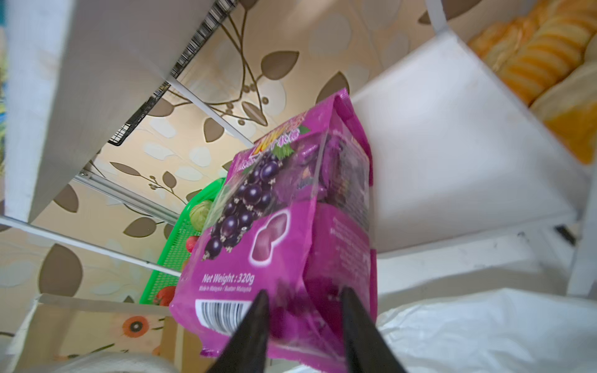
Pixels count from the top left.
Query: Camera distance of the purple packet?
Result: Depth: 100 mm.
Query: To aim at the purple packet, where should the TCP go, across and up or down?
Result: That's 9 mm left and 19 mm up.
